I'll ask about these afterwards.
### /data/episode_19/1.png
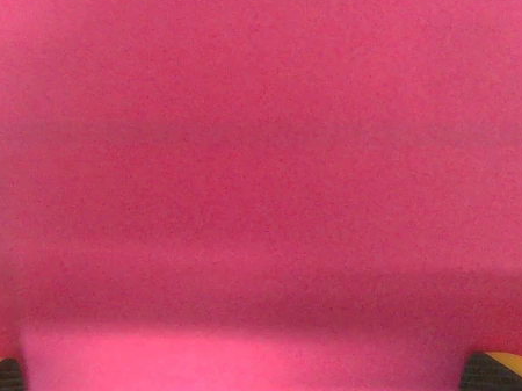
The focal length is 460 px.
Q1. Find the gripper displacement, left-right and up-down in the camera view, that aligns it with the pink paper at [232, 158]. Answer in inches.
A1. 0.1 in left, 1.7 in up.

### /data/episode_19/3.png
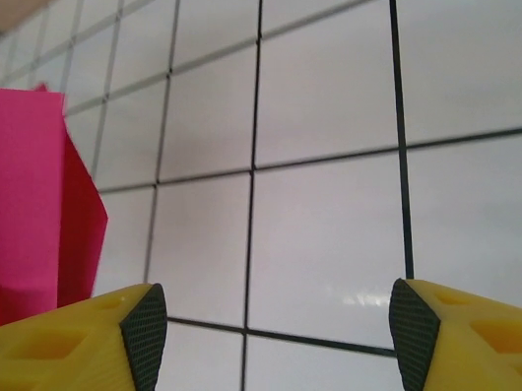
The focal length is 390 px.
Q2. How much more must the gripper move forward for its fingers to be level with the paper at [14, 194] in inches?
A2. 3.2 in.

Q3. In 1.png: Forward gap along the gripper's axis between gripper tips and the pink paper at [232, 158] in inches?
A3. 0.4 in.

